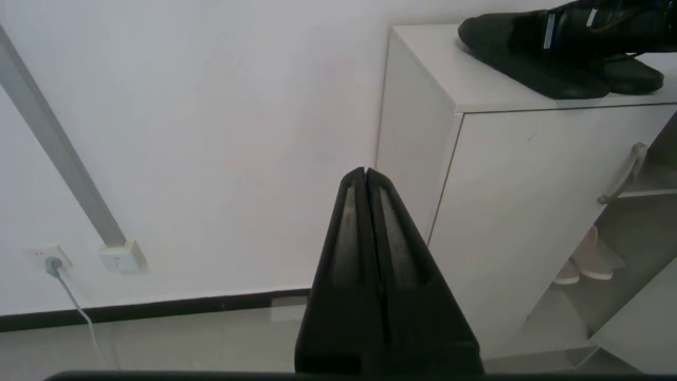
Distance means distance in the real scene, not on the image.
Question: Find the distance between the point at x=302, y=73 and the point at x=326, y=118.
Answer: 85 millimetres

Question: Which of these two is further from the camera: the point at x=563, y=140, the point at x=302, y=73?
Answer: The point at x=302, y=73

Question: Distance of the point at x=352, y=115 relative to the point at x=518, y=106?
Answer: 320 millimetres

Question: The point at x=352, y=115 or the point at x=293, y=268, farther from camera?
Answer: The point at x=293, y=268

Question: Find out if the point at x=376, y=29 is farther than 990 millimetres from the camera
True or false?
Answer: False

Question: Of the point at x=518, y=106 and the point at x=326, y=118, which sits deeper in the scene?
Answer: The point at x=326, y=118

Question: Please compute the straight-line distance between the point at x=376, y=29 and the point at x=293, y=268.
Answer: 553 millimetres

